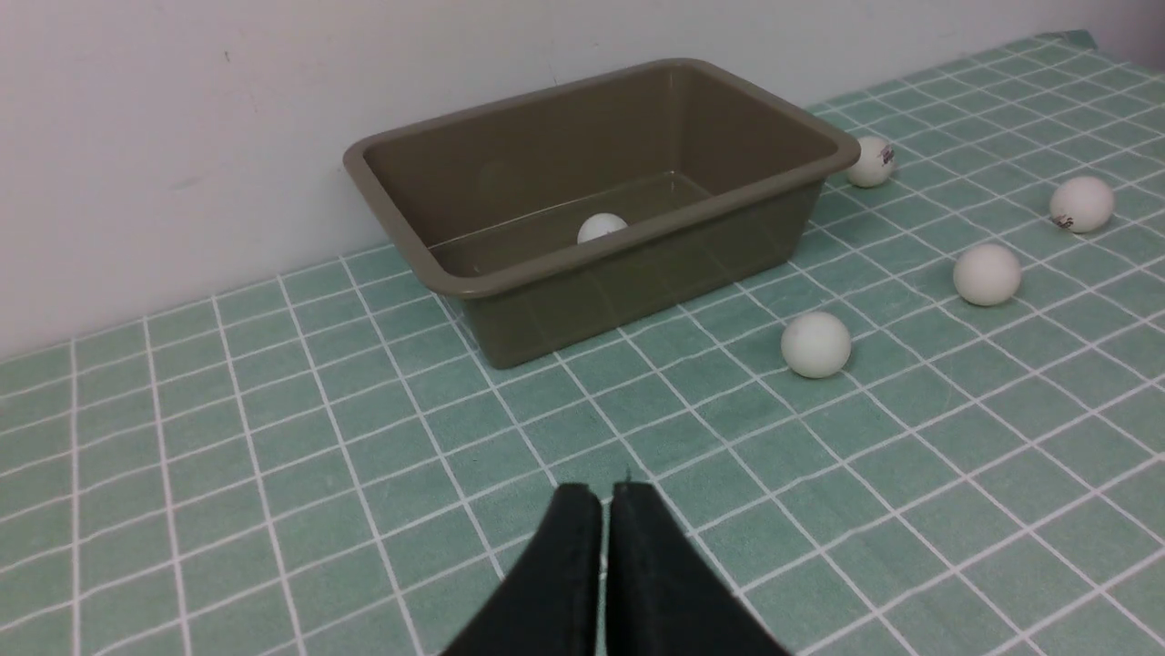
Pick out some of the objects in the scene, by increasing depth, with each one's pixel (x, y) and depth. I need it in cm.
1. white ball: [815, 344]; 48.4 cm
2. white ball: [986, 274]; 52.9 cm
3. white ball: [597, 225]; 58.0 cm
4. white ball: [1084, 204]; 58.9 cm
5. white ball: [876, 164]; 65.8 cm
6. dark brown bin: [546, 220]; 67.5 cm

